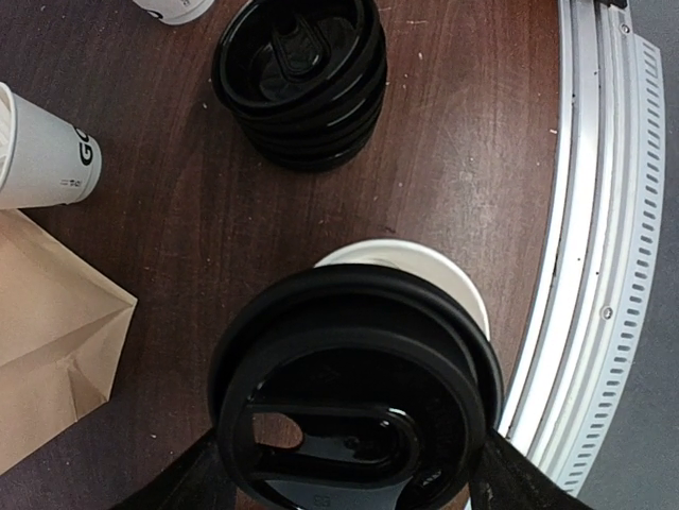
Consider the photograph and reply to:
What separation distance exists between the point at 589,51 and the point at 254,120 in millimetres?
298

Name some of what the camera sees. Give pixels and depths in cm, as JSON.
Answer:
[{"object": "brown paper bag", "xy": [42, 340], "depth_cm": 14.7}, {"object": "black plastic dome lid", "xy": [355, 394], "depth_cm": 8.0}, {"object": "silver rail", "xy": [594, 213], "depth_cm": 24.2}]

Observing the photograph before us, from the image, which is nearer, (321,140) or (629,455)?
(321,140)

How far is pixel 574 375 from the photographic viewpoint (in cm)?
25.3

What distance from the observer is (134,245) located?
0.814ft

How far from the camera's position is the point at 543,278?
0.812 feet

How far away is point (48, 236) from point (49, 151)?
0.11 metres

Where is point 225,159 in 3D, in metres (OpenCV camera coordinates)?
(-0.090, -0.077, 0.243)

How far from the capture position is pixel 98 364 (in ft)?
0.77

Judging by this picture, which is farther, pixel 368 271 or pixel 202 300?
pixel 202 300

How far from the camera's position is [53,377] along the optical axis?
18.9 cm

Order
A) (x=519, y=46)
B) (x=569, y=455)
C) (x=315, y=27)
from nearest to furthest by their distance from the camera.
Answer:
(x=315, y=27) → (x=519, y=46) → (x=569, y=455)

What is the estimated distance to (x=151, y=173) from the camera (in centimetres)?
24.3

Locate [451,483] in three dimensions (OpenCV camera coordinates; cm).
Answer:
(2.8, 6.0, 8.3)

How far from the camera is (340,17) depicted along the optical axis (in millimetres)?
147

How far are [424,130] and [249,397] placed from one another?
0.723 ft

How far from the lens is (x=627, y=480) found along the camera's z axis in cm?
26.3

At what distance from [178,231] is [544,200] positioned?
0.916 feet
